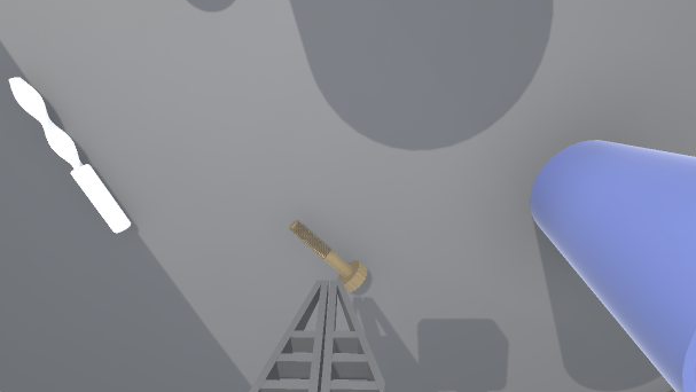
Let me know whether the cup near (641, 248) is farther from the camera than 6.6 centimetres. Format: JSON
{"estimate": true}

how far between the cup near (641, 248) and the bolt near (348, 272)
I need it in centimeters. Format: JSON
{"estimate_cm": 10.9}

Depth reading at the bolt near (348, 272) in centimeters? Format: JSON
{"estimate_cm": 17.6}

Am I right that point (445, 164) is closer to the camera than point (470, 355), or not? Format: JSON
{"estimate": true}

